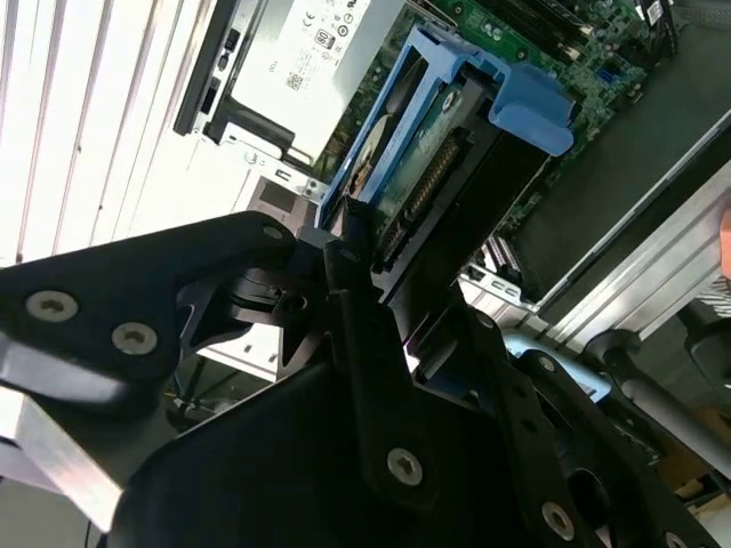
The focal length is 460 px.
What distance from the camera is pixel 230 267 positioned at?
3.74 inches

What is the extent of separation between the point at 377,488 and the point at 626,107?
50.4 centimetres

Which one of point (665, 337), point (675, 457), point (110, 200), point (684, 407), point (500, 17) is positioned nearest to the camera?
point (500, 17)

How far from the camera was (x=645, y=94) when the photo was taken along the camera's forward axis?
1.410ft

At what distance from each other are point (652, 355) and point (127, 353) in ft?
7.012

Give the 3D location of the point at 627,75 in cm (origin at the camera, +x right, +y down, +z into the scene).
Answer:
(25.9, -19.2, 43.9)

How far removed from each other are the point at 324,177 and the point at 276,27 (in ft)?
0.355

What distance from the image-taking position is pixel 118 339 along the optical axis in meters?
0.067

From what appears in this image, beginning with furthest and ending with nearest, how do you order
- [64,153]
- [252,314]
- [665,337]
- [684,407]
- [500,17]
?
[665,337] > [684,407] > [64,153] > [500,17] > [252,314]

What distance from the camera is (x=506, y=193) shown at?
0.111m

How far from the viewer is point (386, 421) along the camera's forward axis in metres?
0.071

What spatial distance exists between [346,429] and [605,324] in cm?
67.1

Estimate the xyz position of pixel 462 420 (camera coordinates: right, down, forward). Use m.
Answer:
(0.019, 0.029, 0.087)

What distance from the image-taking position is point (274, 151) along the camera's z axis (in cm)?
32.9

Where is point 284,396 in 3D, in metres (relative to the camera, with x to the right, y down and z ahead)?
(-0.013, 0.021, 0.075)

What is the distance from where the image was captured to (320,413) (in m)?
0.075

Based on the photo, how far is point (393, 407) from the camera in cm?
7.4

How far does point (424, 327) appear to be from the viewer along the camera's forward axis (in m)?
0.133

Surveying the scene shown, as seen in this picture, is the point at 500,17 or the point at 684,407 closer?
the point at 500,17

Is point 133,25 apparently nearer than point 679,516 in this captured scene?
No

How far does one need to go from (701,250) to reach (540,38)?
36.1cm

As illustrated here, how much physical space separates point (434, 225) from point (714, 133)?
32.1cm

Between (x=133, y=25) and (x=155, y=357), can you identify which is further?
(x=133, y=25)
